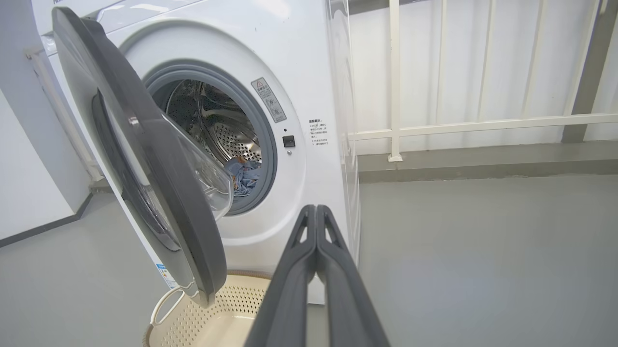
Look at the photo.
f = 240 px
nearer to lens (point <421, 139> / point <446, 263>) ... point <446, 263>
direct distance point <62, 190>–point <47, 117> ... 419 millimetres
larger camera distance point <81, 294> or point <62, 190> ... point <62, 190>
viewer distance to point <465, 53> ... 978 millimetres
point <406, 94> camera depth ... 1082 millimetres
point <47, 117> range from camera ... 1231 millimetres
